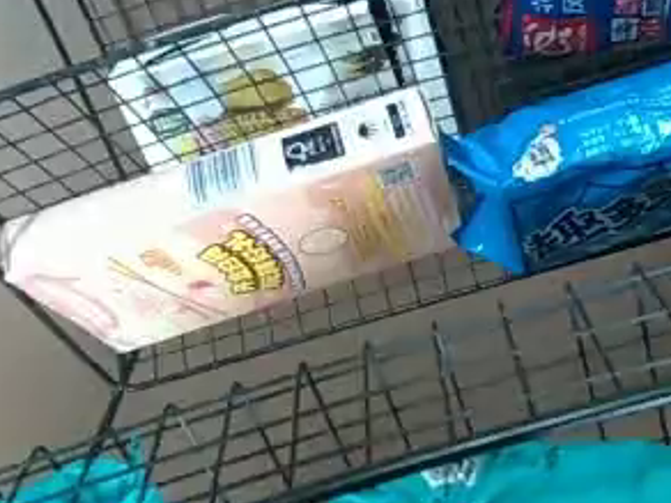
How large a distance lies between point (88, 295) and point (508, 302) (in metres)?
0.286

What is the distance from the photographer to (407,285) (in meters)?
0.542

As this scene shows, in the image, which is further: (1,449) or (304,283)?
(1,449)

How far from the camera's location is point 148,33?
487 millimetres

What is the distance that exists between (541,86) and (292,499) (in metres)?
0.386

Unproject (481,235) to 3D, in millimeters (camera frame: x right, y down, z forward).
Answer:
(57, -6, 341)

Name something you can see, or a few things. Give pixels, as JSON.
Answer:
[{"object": "wire rack", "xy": [201, 56]}]

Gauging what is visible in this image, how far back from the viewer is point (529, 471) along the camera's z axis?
155mm

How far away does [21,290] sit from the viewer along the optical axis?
33.1 cm

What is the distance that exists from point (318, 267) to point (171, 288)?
55 millimetres

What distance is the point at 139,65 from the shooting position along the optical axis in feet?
1.445

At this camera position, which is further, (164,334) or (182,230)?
(164,334)

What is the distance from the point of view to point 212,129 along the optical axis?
44.8cm

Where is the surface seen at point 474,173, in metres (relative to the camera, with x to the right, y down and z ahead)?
(0.049, -0.027, 0.308)

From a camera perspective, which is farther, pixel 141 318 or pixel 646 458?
pixel 141 318

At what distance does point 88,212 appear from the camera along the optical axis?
321mm

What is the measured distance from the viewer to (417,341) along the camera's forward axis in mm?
553

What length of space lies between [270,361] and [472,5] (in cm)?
25.0
